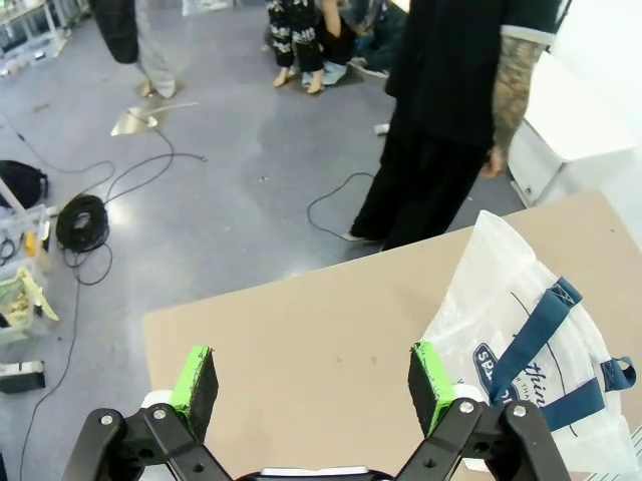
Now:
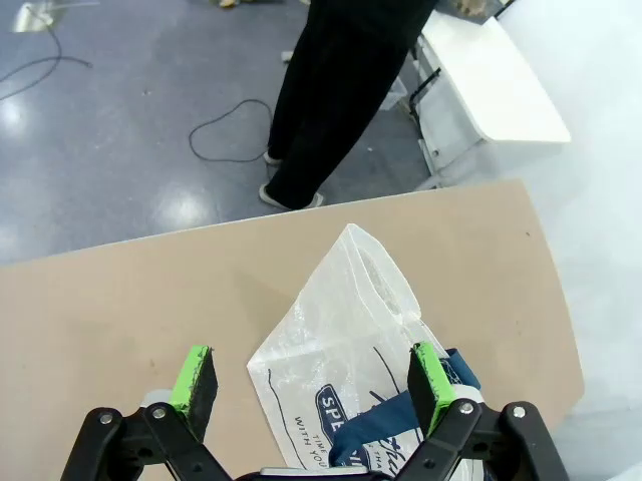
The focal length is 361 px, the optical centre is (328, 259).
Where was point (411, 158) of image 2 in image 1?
[508, 200]
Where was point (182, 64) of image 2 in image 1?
[287, 150]
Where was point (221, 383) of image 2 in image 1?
[387, 372]
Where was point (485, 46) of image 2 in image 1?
[543, 81]
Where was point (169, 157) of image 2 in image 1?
[293, 232]
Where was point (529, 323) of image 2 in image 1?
[628, 305]
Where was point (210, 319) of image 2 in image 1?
[374, 323]
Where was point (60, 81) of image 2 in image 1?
[178, 175]
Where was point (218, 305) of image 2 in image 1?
[379, 313]
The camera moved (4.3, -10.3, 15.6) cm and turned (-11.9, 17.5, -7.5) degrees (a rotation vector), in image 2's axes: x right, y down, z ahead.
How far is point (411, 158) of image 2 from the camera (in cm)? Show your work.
In image 1: (508, 200)
Lens distortion: too large to triangulate
Estimated depth ≈ 196.8 cm
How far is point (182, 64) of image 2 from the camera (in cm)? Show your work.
In image 1: (287, 150)
Lens distortion: too large to triangulate
Estimated depth ≈ 160.3 cm
